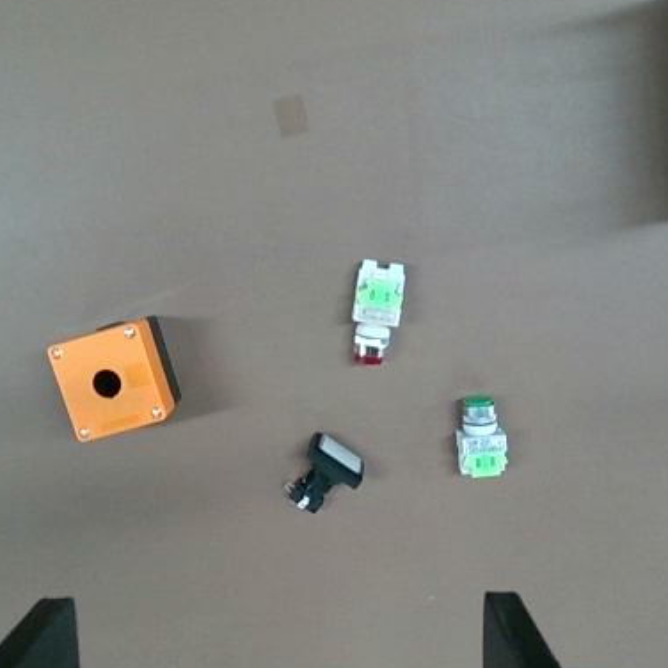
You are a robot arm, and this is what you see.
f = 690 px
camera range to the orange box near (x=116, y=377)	20.7 inches
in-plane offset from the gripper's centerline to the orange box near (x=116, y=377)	6.0 inches left, 0.4 inches up
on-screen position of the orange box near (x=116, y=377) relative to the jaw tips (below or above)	above
